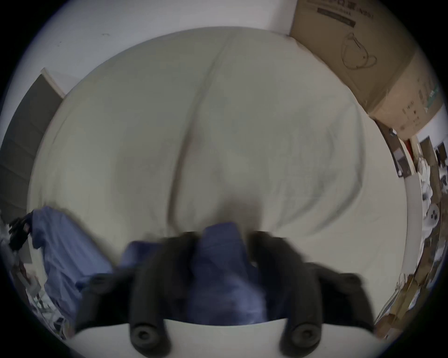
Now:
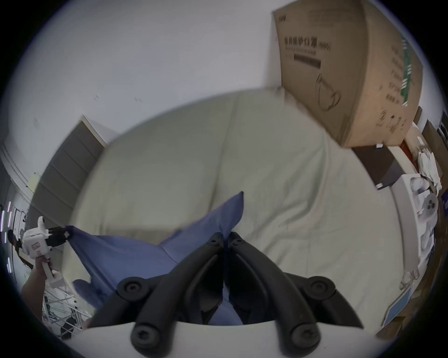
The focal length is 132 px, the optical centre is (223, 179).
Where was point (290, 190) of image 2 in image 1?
[332, 144]
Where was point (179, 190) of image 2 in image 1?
[126, 126]
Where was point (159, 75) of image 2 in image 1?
out of view
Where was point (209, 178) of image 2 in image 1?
[185, 102]
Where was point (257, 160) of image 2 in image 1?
[275, 87]
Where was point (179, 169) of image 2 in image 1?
[135, 95]
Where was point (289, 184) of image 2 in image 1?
[329, 135]
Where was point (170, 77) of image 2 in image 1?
out of view
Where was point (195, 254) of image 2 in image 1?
on the gripper
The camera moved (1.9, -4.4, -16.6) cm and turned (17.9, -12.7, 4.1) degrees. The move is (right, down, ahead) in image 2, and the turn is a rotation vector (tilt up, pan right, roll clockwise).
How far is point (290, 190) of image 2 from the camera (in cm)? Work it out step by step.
Match in image 1: (332, 144)
Lens distortion: too large to triangulate
Estimated depth ~ 27.5 cm
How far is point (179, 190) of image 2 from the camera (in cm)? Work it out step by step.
Match in image 1: (126, 126)
Lens distortion: too large to triangulate
Estimated depth ~ 35.1 cm
